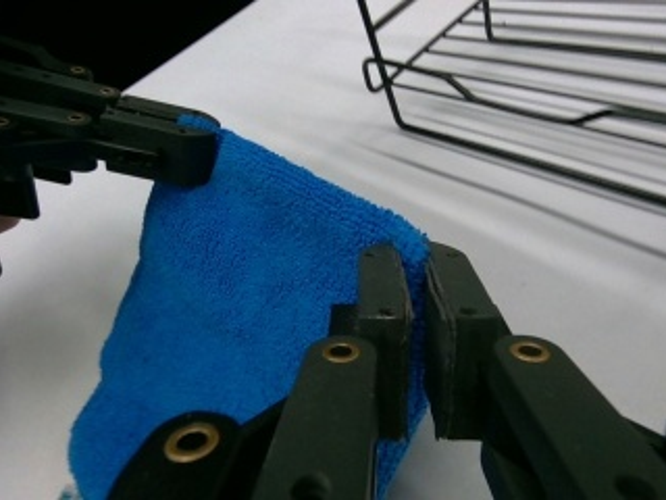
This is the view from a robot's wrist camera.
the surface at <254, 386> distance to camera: 16.6 cm
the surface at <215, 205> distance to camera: 18.5 cm
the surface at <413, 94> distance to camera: 30.7 cm
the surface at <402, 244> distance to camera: 11.7 cm
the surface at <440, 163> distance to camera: 25.5 cm
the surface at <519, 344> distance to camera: 6.8 cm
